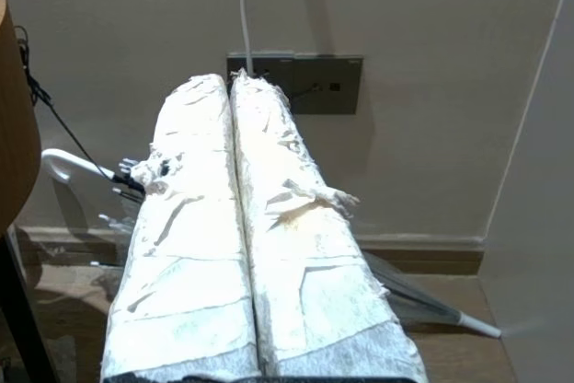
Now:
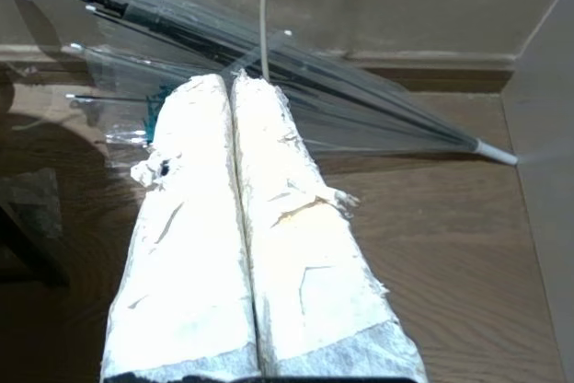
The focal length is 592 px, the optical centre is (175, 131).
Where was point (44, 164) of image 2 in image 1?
[64, 333]
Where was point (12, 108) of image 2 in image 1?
[39, 285]
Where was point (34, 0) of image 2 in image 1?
[70, 184]
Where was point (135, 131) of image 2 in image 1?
hidden
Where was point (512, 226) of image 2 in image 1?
out of view
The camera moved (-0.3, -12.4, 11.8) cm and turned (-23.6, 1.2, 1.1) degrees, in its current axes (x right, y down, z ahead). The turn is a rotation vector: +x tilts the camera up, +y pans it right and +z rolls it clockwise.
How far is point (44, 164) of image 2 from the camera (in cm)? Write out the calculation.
Match in image 1: (64, 333)
Lens distortion: small
Without the rotation = (64, 333) rotated by (23.6, -1.2, -1.1) degrees = (58, 84)
Shift in y = 84 - 164 = -80 px
Pixels from centre = 84 - 131 = -47 px
Depth = (focal length × move down - pixels from centre × move ahead) / shift = (592 × (-12.4) - (-47) × 11.8) / (-80) = (-7340.8 - (-554.6)) / (-80) = -6786.2 / (-80) = 84.8 cm
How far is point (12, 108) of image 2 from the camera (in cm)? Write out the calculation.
Match in image 1: (39, 285)
Lens distortion: small
Without the rotation = (39, 285) rotated by (23.6, -1.2, -1.1) degrees = (29, 40)
Shift in y = 40 - 108 = -68 px
Pixels from centre = 40 - 131 = -91 px
Depth = (focal length × move down - pixels from centre × move ahead) / shift = (592 × (-12.4) - (-91) × 11.8) / (-68) = (-7340.8 - (-1073.8)) / (-68) = -6267 / (-68) = 92.2 cm
